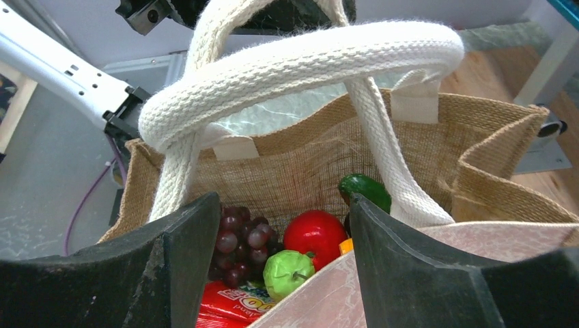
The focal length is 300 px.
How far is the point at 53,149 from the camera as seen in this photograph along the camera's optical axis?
0.58 m

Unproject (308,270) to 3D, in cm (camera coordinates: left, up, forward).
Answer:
(-1.3, -9.8, 27.1)

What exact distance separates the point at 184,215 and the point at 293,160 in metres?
0.19

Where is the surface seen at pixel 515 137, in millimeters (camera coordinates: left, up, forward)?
(-156, 18, 207)

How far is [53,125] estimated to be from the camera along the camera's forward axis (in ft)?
2.01

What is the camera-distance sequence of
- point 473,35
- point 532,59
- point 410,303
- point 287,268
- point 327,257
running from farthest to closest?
point 473,35 → point 532,59 → point 327,257 → point 287,268 → point 410,303

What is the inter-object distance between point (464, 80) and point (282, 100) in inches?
13.45

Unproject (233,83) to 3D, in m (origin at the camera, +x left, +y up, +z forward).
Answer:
(0.018, 0.024, 0.088)

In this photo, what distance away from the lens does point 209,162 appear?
274 mm

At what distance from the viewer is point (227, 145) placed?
0.26 m

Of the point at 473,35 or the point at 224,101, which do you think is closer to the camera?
the point at 224,101

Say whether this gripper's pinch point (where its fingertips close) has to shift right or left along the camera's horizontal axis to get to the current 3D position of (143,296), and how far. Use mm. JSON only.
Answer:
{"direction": "left", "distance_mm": 33}

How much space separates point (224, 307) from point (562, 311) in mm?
270

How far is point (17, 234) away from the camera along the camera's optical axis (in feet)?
1.60

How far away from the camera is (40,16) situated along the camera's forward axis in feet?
1.93

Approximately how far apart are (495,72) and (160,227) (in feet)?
2.10

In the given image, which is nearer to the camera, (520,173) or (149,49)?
(520,173)

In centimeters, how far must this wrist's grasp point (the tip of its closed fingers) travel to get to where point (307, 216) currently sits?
20.2

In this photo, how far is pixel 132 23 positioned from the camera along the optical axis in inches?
5.57

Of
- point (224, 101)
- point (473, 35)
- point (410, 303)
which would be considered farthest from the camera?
point (473, 35)

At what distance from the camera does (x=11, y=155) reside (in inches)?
22.85

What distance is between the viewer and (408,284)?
0.07m

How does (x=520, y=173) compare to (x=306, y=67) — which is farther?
(x=520, y=173)

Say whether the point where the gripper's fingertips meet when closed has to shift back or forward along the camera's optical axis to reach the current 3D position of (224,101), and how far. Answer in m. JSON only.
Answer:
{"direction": "back", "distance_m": 0.059}

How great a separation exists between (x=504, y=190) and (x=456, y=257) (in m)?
0.18

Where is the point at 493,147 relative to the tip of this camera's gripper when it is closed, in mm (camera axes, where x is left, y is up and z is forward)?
(-148, 30, 60)
